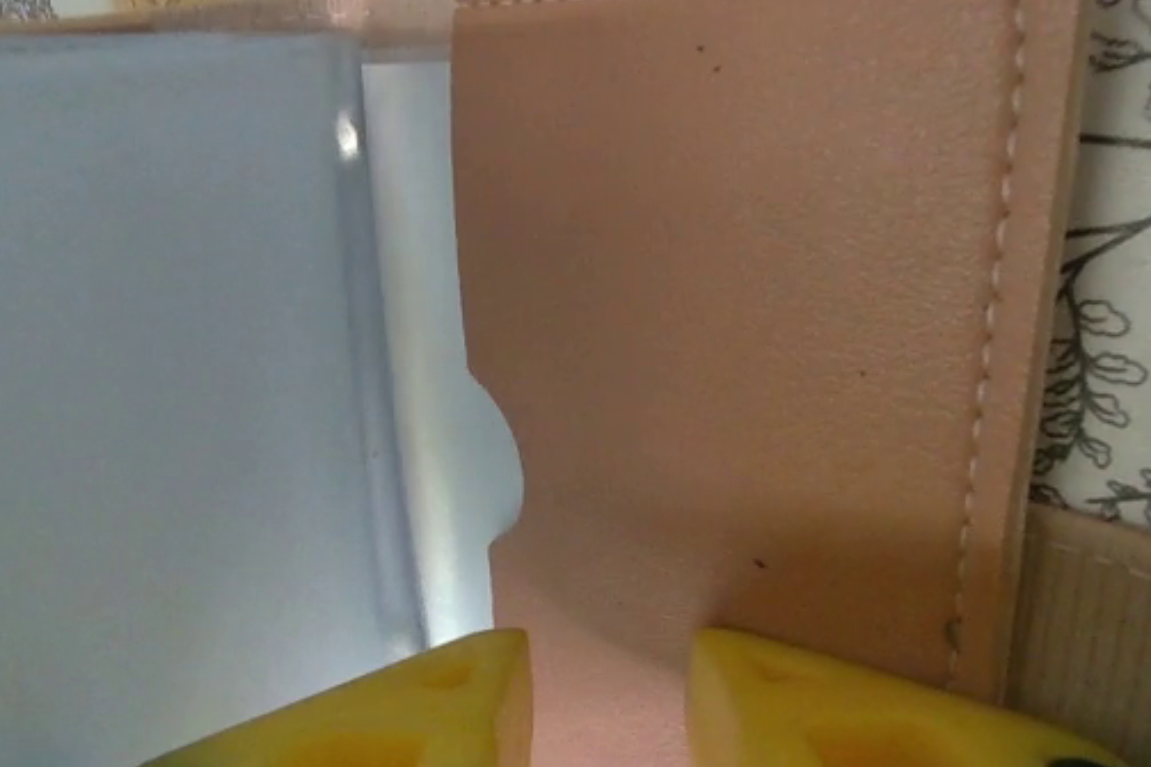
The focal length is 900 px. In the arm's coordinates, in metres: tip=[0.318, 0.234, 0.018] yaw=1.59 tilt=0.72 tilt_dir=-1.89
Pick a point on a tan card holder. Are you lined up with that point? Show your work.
Tan card holder: pixel (765, 186)
Spot straight below the gripper: (640, 655)
Error right in the picture ≈ 0.015 m
Error up in the picture ≈ 0.050 m
Picture right, in the arm's axes = (cos(yaw), sin(yaw)) = (cos(1.59), sin(1.59)) = (-0.019, 1.000)
Picture up, in the arm's axes = (-sin(yaw), cos(yaw)) = (-1.000, -0.019)
Move = error right × picture right + error up × picture up = 0.015 × (-0.019, 1.000) + 0.050 × (-1.000, -0.019) = (-0.050, 0.014) m
New position = tip + move = (0.318, 0.234) + (-0.050, 0.014) = (0.268, 0.248) m
Length of the move = √((-0.050)² + 0.014²) = 0.052 m
Lined up (within 0.02 m)? 0.052 ≥ 0.02, so no
